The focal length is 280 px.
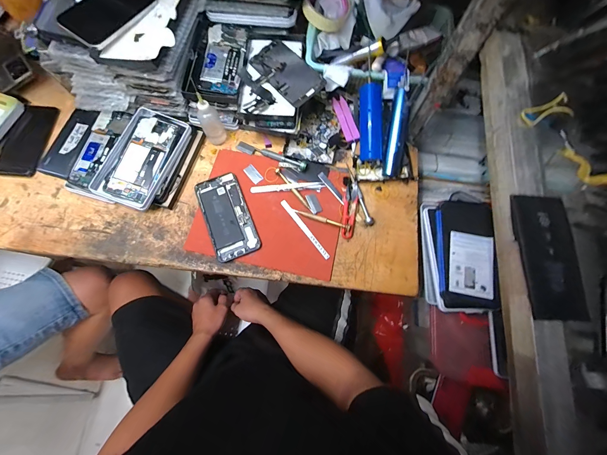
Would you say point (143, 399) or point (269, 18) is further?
point (269, 18)

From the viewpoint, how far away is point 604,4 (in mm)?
261

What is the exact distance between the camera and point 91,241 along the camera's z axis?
0.47m

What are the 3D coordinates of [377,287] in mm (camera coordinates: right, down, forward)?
(122, 99, 453)

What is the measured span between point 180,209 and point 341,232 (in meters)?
0.29

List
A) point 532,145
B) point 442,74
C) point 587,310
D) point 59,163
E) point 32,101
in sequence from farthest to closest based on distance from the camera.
point 32,101 > point 59,163 > point 442,74 > point 532,145 > point 587,310

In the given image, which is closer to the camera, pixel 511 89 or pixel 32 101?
pixel 511 89

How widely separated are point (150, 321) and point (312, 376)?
38.8 centimetres

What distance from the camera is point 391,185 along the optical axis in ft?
1.66

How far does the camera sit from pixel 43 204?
1.616 feet

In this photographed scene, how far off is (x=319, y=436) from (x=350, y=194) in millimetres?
364

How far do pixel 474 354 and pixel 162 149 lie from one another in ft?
2.04

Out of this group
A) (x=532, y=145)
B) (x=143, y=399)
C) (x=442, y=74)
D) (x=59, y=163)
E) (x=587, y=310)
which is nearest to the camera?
(x=587, y=310)

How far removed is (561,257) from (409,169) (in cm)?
31.0

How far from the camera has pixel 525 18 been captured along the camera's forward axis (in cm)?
31.8

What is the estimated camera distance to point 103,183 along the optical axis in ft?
1.52

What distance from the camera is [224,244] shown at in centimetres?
46.8

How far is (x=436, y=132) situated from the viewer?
0.60m

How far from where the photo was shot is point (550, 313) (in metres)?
0.22

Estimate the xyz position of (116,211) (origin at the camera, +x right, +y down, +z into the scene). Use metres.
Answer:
(-0.335, -0.030, 0.494)

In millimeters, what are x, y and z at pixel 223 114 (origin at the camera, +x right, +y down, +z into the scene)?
(-153, -218, 530)

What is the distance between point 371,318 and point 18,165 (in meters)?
0.98

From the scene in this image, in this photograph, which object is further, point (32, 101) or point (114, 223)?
point (32, 101)
